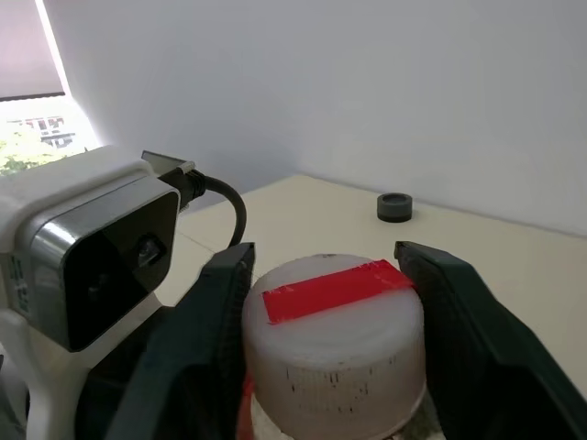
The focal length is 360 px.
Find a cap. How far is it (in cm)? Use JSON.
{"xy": [335, 352], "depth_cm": 6.8}
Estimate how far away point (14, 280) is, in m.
0.082
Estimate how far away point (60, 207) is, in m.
0.081
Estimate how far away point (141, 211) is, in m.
0.091
